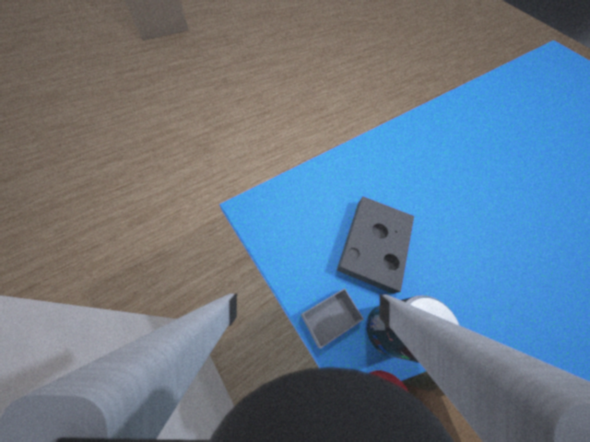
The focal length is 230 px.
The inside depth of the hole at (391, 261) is 16 millimetres.
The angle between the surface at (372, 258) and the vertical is 90°.
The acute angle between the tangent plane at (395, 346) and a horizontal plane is 90°.
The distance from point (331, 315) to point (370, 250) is 122 millimetres.
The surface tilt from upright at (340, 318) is 90°.
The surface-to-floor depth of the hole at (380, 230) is 12 millimetres.
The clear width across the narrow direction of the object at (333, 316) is 48 millimetres.
